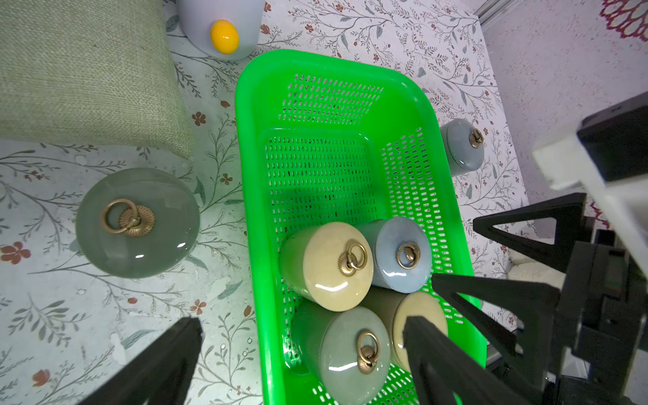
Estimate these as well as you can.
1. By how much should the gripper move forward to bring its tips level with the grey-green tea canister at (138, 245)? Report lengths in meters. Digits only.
0.069
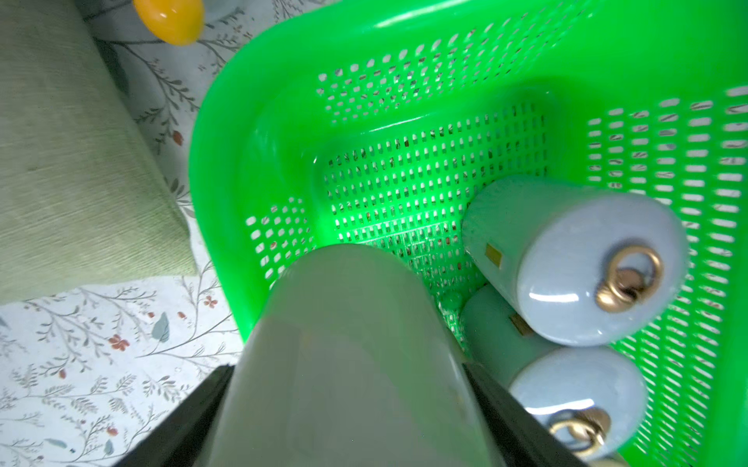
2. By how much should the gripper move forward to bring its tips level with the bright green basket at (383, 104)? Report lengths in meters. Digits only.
0.117
